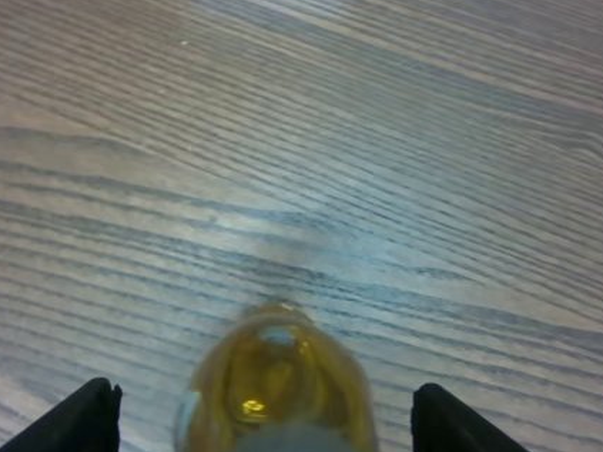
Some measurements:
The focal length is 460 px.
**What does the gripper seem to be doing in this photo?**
Reaching for or grasping an object

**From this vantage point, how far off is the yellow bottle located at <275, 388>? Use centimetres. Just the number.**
18.3

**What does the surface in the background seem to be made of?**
Wood or wood-look laminate

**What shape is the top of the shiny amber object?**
Rounded, like a dome

